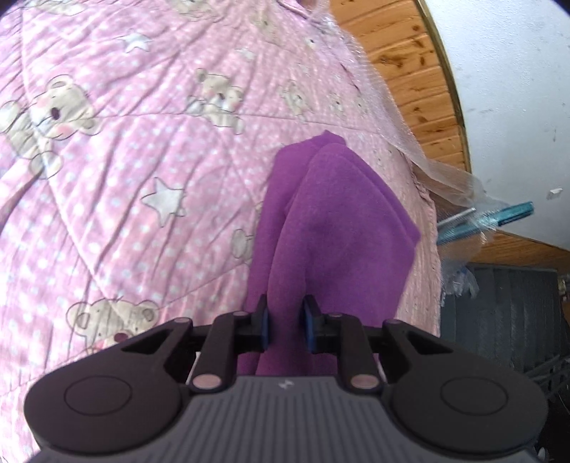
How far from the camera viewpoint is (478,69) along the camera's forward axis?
1.297 feet

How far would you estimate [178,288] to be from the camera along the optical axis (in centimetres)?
13.8

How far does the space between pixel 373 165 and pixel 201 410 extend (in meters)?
0.484

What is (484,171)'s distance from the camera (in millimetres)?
749

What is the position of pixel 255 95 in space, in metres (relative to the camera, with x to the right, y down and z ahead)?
(-0.029, -0.135, 0.216)

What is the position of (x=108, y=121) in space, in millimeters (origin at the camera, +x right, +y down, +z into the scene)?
(-98, -66, 110)

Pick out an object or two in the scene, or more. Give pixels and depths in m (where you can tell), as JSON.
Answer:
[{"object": "wooden floor", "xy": [410, 71], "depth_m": 0.454}, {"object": "purple garment", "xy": [331, 221]}, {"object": "white wall", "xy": [517, 89]}, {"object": "edge come clear plastic wrap", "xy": [438, 171]}]

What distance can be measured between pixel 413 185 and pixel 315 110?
634 mm

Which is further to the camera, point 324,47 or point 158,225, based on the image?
point 324,47

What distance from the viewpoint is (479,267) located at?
6.132 feet

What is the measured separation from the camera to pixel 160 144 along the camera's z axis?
138mm

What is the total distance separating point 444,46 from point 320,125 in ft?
1.310

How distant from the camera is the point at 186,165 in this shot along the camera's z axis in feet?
0.499

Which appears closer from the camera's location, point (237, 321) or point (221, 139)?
point (237, 321)

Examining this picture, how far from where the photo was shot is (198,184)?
0.518ft

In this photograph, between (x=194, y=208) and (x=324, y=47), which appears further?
(x=324, y=47)

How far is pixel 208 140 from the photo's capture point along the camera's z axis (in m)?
0.168

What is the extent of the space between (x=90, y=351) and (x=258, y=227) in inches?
5.37
